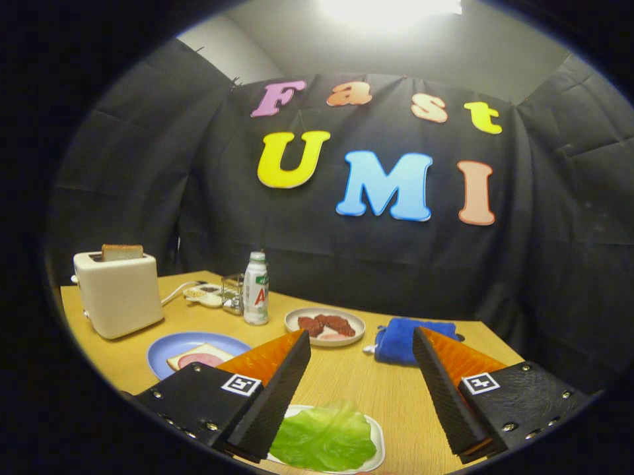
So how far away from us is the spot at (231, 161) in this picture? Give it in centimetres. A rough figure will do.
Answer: Roughly 97 cm
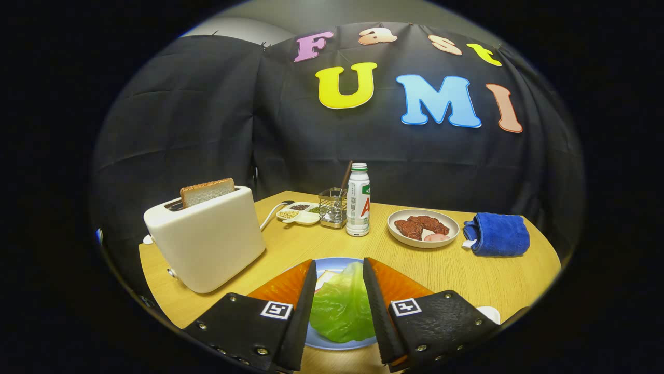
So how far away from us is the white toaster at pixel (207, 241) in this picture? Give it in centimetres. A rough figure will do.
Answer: Roughly 20 cm
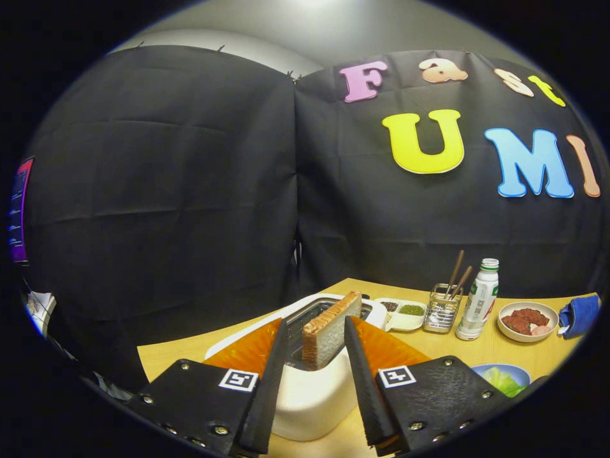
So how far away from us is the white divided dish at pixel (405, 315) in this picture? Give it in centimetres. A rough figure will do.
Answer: Roughly 43 cm
